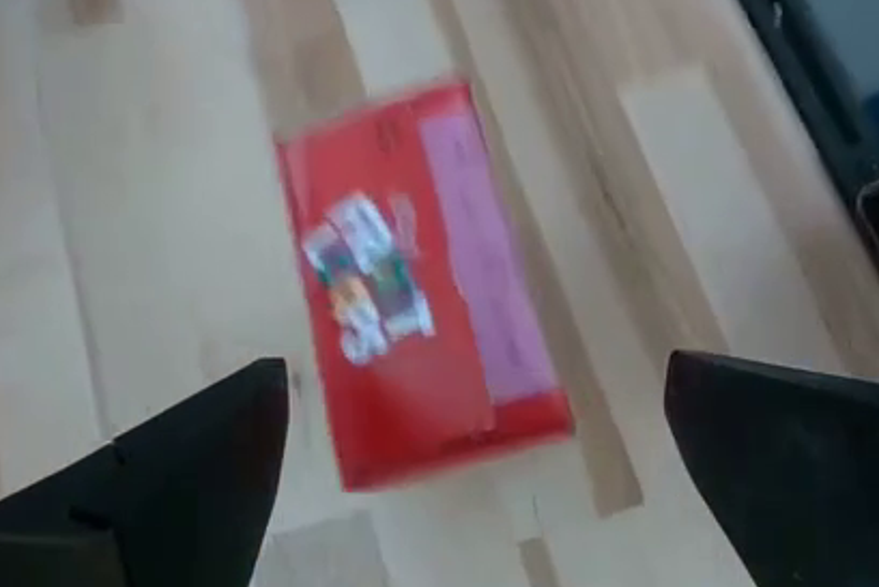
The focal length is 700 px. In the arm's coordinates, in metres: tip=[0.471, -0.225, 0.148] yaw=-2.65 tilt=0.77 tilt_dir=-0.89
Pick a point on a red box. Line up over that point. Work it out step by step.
Red box: pixel (443, 396)
Where the gripper would land: (485, 413)
Gap right in the picture ≈ -0.008 m
Gap up in the picture ≈ 0.003 m
Picture right, in the arm's axes = (cos(yaw), sin(yaw)) = (cos(-2.65), sin(-2.65)) = (-0.882, -0.472)
Picture up, in the arm's axes = (-sin(yaw), cos(yaw)) = (0.472, -0.882)
Move = gap right × picture right + gap up × picture up = -0.008 × (-0.882, -0.472) + 0.003 × (0.472, -0.882) = (0.008, 0.001) m
New position = tip + move = (0.471, -0.225) + (0.008, 0.001) = (0.479, -0.224) m
Distance to move = √(0.008² + 0.001²) = 0.008 m
Lined up before the move (within 0.02 m)? 0.008 < 0.02, so yes
